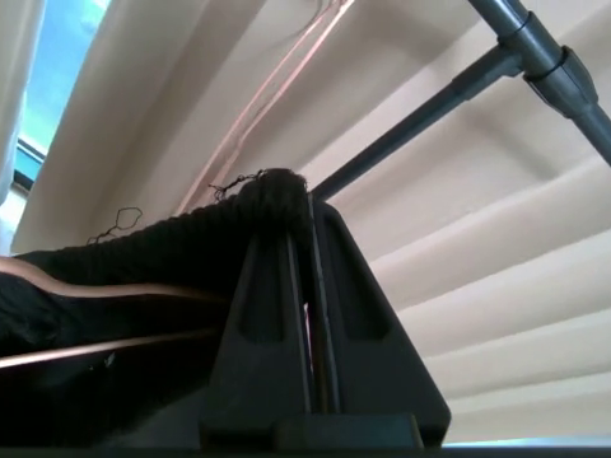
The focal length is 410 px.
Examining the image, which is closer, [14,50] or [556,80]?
[556,80]

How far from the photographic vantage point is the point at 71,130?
69.9 centimetres

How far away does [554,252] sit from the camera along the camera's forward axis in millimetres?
671

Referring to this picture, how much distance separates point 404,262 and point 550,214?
0.249 meters

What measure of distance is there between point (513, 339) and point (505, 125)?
0.505 meters

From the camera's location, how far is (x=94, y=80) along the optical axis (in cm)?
61.6

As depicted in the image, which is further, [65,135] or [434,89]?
[65,135]

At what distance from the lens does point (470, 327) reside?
0.877 m

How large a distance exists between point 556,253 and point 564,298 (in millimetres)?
121

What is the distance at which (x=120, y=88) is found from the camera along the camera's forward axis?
0.648 meters

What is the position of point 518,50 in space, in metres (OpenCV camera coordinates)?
(0.161, -0.136, 0.324)

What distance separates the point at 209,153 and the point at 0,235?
79.6cm

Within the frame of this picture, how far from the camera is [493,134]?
567mm

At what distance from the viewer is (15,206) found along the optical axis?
1119mm

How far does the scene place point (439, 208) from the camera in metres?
0.668

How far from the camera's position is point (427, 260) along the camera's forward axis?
76.7 cm

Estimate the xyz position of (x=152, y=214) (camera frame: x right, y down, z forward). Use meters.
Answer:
(-0.336, -0.031, 0.860)

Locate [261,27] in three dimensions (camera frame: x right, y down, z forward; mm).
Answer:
(-56, -255, 510)

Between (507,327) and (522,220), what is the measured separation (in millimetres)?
295

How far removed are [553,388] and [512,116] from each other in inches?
28.40

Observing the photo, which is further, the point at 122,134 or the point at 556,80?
the point at 122,134

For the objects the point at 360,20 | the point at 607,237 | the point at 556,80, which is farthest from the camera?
the point at 607,237

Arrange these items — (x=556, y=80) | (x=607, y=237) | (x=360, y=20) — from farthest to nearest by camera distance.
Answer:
(x=607, y=237), (x=360, y=20), (x=556, y=80)
